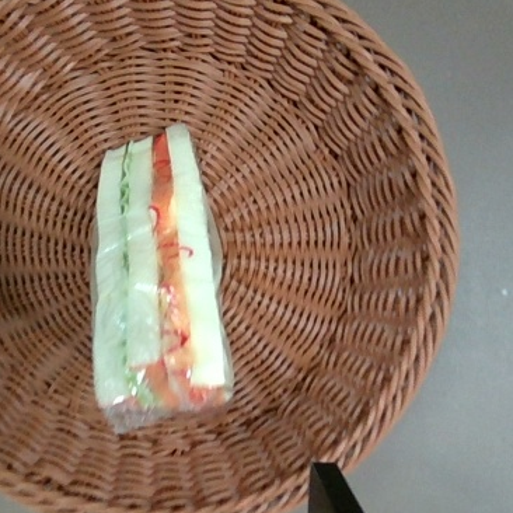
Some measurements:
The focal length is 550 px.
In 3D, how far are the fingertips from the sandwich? approximately 80 millimetres
